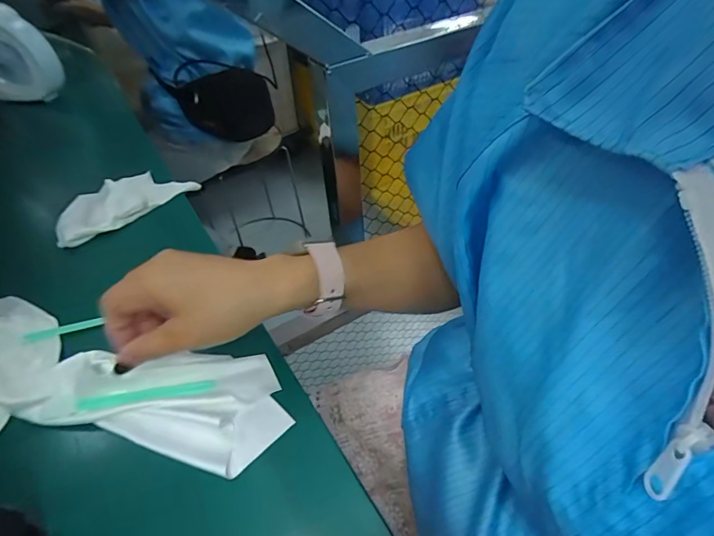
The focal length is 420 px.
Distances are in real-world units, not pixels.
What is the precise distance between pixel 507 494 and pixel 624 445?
6.11 inches

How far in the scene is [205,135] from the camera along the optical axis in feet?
3.371

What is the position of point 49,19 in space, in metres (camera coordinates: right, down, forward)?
(-0.738, -0.596, 1.013)

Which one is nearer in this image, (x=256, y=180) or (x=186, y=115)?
(x=186, y=115)

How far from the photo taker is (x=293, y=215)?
1.616m

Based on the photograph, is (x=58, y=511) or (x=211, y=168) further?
(x=211, y=168)

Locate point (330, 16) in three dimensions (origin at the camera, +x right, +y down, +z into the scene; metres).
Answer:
(-0.019, -0.179, 0.300)

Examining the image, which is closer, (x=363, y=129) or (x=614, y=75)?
(x=614, y=75)

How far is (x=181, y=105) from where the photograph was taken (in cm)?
97.0

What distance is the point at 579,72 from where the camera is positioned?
167mm

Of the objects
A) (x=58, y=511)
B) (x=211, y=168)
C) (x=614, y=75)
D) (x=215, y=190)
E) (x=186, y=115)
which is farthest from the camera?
(x=215, y=190)

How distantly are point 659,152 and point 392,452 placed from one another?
0.368m

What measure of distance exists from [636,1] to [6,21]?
2.765ft

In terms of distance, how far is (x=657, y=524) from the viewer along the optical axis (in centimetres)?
16.7

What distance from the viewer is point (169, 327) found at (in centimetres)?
27.4

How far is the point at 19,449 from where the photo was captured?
30.6cm

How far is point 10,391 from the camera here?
11.88 inches

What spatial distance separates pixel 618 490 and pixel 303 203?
1.507 meters

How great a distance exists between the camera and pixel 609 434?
0.609 ft

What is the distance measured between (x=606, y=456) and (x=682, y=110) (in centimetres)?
14.4

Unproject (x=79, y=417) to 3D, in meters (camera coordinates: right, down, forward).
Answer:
(-0.199, 0.107, 0.302)

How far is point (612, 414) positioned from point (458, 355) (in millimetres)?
207

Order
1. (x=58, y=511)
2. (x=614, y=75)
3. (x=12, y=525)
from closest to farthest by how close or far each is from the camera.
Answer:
(x=614, y=75) → (x=12, y=525) → (x=58, y=511)
